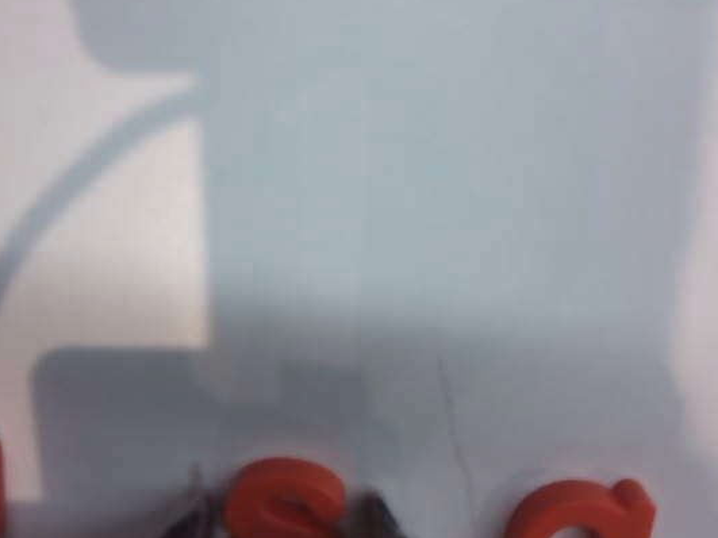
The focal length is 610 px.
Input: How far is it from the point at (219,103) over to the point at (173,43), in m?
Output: 0.010 meters
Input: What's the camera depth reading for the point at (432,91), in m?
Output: 0.084 meters
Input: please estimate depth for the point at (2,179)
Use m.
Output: 0.087 meters
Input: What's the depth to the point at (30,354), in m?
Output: 0.093 meters
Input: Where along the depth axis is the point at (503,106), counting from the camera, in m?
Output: 0.084 meters
